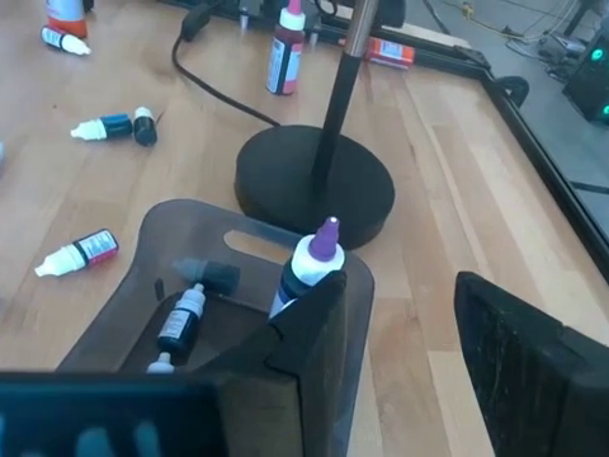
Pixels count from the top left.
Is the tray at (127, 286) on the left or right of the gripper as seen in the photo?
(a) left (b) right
(a)
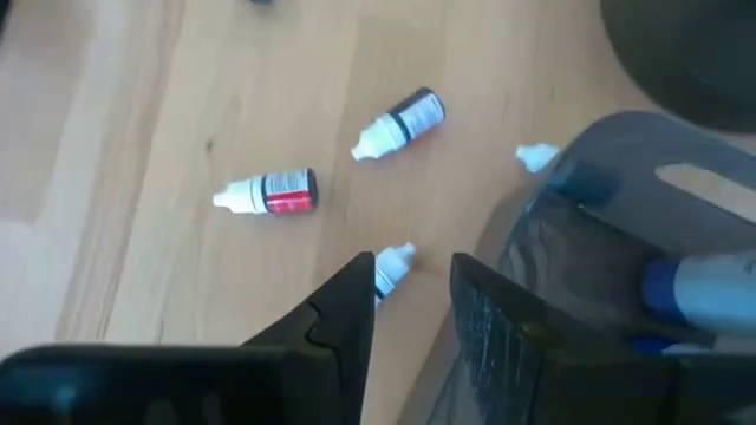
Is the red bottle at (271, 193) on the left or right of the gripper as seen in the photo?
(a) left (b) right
(a)
